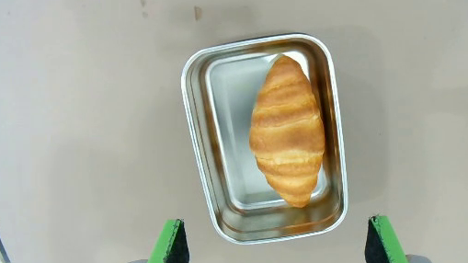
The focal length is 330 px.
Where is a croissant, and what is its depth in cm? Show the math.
Location: (287, 134)
Endpoints: (286, 56), (286, 200)
Span in pixels = 200 - 56 = 144 px
Actual span ~ 13.8 cm
Depth = focal length * actual span / span in pixels = 330 * 13.8 / 144 = 31.6 cm
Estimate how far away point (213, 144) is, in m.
0.33
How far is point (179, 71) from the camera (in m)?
0.32
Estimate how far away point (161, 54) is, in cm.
31.7
